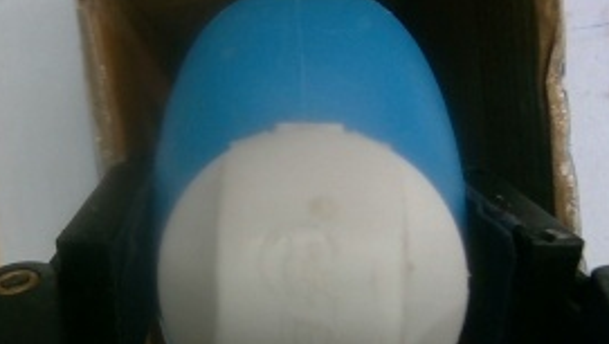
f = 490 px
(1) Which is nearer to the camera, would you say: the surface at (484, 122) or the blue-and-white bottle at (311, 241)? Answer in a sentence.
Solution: Between the blue-and-white bottle at (311, 241) and the surface at (484, 122), the nearer to the camera turns out to be the blue-and-white bottle at (311, 241).
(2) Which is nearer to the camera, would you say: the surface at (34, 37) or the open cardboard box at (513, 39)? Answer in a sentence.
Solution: Between the open cardboard box at (513, 39) and the surface at (34, 37), the nearer to the camera turns out to be the open cardboard box at (513, 39).
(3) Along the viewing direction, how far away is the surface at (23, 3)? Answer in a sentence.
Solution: Looking through the camera, the surface at (23, 3) is about 26.7 cm away.
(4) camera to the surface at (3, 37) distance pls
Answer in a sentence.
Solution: In camera coordinates, the surface at (3, 37) has a depth of 26.8 cm.
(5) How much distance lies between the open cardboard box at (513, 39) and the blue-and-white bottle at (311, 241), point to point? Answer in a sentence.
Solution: Measured in 3D, the distance from the open cardboard box at (513, 39) to the blue-and-white bottle at (311, 241) is 8.4 cm.
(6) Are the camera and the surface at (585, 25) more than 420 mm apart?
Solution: No
